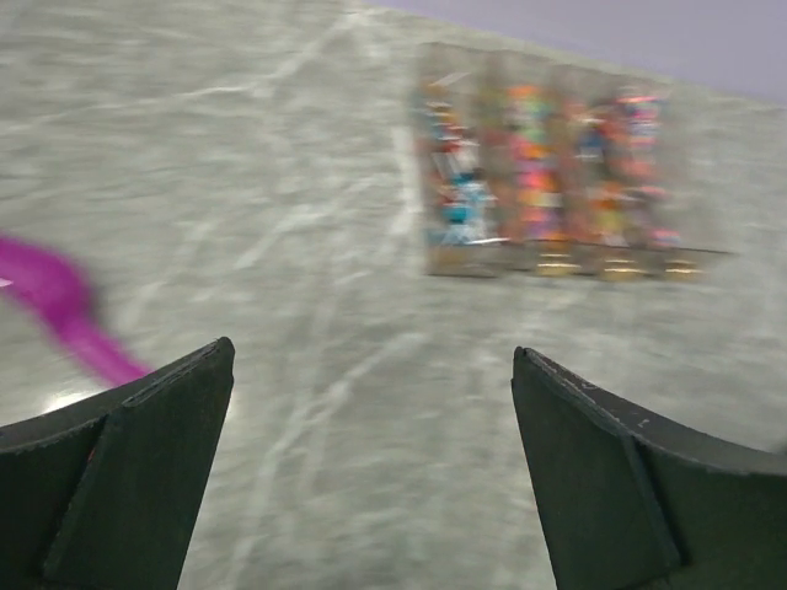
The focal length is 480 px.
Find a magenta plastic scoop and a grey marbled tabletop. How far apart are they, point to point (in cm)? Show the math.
Magenta plastic scoop: at (60, 299), depth ≈ 30.7 cm
Grey marbled tabletop: at (308, 467), depth ≈ 36.2 cm
Gap in the image plane ≈ 19.6 cm
Depth gap = 36.2 - 30.7 = 5.5 cm
Distance = √(gap in the image plane² + depth gap²) = √(19.6² + 5.5²) = 20.4 cm
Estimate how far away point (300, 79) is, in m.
0.481
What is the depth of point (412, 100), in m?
0.516
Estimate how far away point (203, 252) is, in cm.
39.2
